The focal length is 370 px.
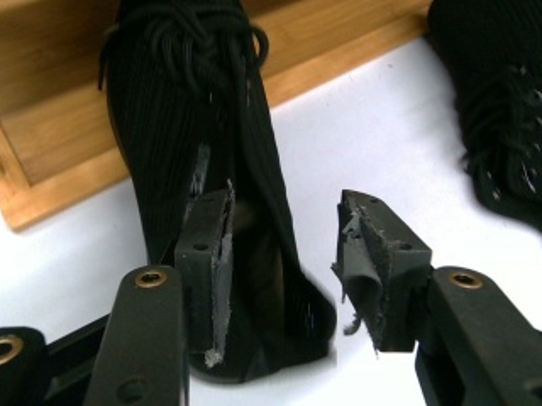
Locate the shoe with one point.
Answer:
(193,119)

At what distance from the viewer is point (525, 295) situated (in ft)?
0.87

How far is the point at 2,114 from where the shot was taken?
0.24 meters

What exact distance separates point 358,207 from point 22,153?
0.23 m

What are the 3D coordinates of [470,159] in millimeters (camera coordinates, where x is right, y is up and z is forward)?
(154, 34, 291)

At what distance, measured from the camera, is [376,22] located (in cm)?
33.2

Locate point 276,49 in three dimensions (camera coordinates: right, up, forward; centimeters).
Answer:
(0.5, 12.6, 30.2)

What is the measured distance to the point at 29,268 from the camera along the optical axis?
0.22 metres

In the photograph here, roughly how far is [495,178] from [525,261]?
0.06 m

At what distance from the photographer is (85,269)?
221 millimetres

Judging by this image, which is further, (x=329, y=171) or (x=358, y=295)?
(x=329, y=171)

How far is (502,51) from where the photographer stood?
0.859 feet

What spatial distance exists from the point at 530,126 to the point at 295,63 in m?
0.17

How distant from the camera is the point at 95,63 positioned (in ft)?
0.88

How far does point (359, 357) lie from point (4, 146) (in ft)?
0.87

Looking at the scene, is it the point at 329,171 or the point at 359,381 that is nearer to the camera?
the point at 359,381

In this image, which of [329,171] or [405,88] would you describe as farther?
[405,88]

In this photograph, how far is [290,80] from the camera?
28.8 cm
